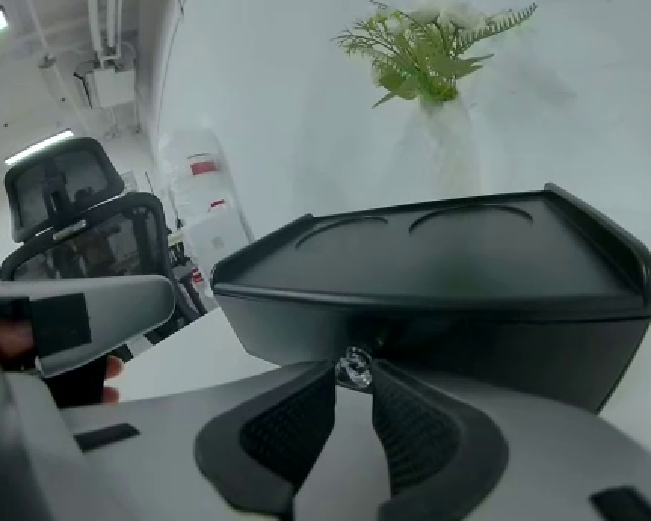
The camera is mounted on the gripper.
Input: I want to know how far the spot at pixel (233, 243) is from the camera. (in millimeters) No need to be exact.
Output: 1130
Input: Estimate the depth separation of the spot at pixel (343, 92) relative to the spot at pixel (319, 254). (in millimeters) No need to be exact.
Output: 263
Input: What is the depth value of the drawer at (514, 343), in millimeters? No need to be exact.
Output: 62
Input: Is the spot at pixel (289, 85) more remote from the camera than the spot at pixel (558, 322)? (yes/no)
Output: yes
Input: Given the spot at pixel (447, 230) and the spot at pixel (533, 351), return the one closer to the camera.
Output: spot at pixel (533, 351)
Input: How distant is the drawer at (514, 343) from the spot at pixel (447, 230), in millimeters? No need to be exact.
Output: 81
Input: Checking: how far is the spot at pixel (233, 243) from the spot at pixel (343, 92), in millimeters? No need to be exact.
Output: 915
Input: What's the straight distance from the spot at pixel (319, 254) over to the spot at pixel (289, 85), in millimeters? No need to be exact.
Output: 589
